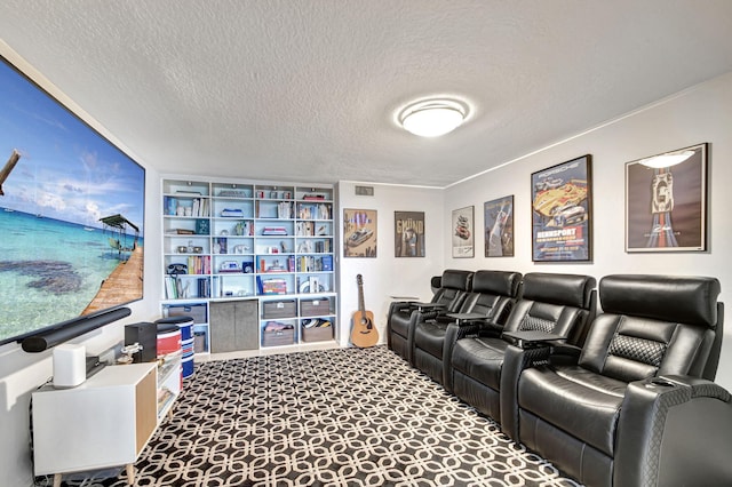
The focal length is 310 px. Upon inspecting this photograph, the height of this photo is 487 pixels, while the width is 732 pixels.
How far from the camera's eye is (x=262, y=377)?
11.0 ft

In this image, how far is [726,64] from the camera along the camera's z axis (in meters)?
1.85

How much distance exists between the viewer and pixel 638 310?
2.09 meters

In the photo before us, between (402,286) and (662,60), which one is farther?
(402,286)

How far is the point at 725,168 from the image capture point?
1957mm

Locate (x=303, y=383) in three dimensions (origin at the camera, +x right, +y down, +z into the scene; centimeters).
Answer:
(-64, 143, 319)

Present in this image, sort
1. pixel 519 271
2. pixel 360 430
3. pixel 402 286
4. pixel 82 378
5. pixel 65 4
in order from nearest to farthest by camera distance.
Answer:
pixel 65 4
pixel 82 378
pixel 360 430
pixel 519 271
pixel 402 286

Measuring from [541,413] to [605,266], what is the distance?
152 centimetres

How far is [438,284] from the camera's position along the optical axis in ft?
15.7

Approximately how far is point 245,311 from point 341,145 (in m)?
2.66

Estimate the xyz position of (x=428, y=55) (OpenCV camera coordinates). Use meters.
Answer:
(0.34, -1.04, 1.73)

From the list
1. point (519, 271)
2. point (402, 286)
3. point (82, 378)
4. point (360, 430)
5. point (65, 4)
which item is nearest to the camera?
point (65, 4)

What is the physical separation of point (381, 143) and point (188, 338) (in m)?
2.93

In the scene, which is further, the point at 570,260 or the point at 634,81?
the point at 570,260

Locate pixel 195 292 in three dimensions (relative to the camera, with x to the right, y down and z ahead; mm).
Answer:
(-2406, 684, 4395)

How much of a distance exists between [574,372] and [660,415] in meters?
0.72

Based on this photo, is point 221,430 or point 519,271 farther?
point 519,271

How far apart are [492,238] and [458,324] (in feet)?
5.18

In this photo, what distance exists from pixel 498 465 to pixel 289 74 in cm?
273

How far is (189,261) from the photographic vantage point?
4.28 m

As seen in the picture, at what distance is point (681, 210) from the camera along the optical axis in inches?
85.4

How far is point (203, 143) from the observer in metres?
3.05

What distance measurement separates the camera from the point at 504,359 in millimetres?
2252
